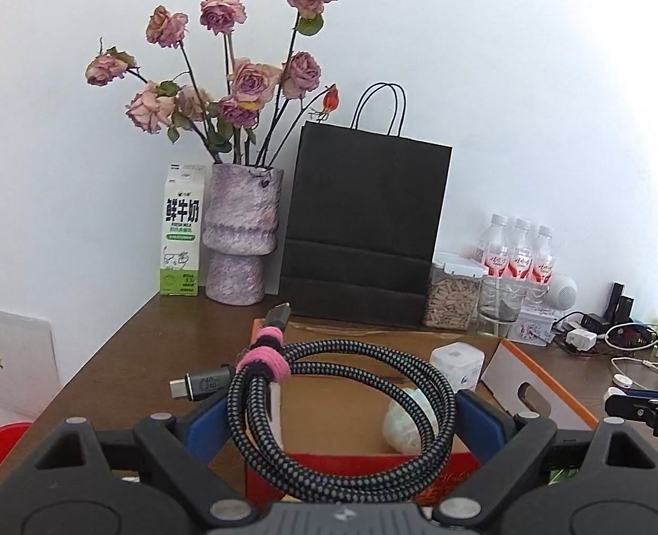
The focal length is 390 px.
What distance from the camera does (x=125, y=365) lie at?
42.0 centimetres

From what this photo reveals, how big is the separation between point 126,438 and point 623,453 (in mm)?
125

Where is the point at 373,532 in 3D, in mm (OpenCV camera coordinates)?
(6, 40, 49)

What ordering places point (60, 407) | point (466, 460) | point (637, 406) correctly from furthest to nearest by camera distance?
point (60, 407) → point (466, 460) → point (637, 406)

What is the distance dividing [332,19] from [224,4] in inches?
12.58

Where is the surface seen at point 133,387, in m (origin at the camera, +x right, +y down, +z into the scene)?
(-0.218, 0.128, 0.381)

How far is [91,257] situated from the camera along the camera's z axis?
74.1cm

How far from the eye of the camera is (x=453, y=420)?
0.390ft

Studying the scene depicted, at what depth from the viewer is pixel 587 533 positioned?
0.132 feet

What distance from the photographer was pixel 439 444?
109 mm

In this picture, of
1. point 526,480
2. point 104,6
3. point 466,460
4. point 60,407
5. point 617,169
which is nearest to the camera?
point 526,480

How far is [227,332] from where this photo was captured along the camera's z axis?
1.844ft

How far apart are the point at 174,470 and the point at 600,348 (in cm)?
89.3

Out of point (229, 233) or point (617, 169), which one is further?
point (617, 169)

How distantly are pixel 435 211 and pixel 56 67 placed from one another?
0.866 m

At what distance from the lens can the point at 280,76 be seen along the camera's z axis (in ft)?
1.695

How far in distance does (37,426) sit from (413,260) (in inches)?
23.28

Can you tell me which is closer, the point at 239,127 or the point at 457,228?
the point at 239,127

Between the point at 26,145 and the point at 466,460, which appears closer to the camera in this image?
the point at 466,460

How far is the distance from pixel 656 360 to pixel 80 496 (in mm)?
1033

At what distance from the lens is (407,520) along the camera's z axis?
5.2 centimetres

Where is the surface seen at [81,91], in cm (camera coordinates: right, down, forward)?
(-53.3, -38.7, 65.7)

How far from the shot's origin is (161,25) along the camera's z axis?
1.507ft
